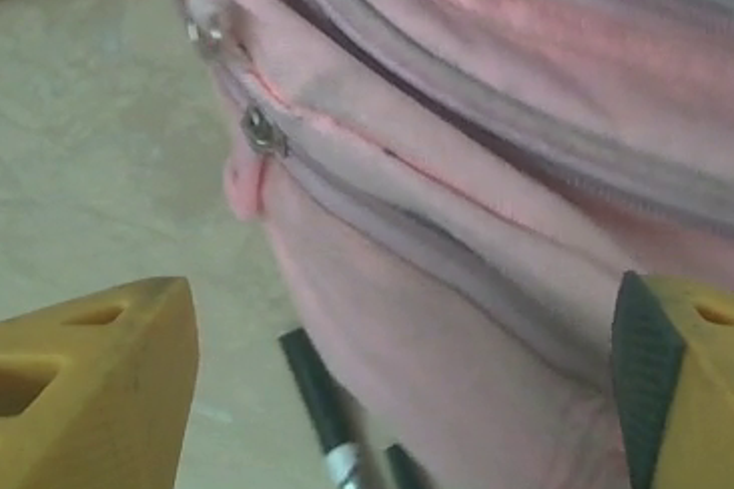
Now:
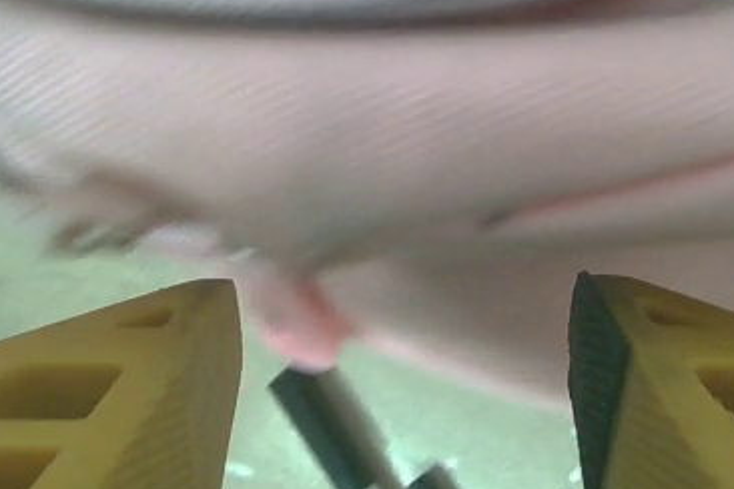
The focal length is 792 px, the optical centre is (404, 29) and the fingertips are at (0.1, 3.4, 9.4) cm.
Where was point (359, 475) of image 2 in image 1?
[343, 428]
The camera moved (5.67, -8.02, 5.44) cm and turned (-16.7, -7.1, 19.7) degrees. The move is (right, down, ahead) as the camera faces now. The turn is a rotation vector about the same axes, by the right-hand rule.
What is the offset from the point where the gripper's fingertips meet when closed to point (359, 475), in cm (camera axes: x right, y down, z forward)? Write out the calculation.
Match in image 1: (343, 428)
Lens distortion: small
Without the rotation = (343, 428) rotated by (16.7, 7.1, -19.7) degrees = (530, 156)
Parallax in y = 156 - 475 = -319 px
Pixels from centre = 156 - 29 = 127 px
Depth = (focal length · move down - pixels from centre · move ahead) / parallax = (792 · (-8.02) - 127 · 5.44) / (-319) = (-6351.84 - 690.88) / (-319) = -7042.72 / (-319) = 22.1 cm
Right of the camera ≈ -1.3 cm
Down from the camera ≈ 12.6 cm
Offset = (right, down, depth) - fingertips = (-1.3, 12.6, 22.1) - (0.1, 3.4, 9.4) = (-1.4, 9.2, 12.7) cm
Between the fingers? no
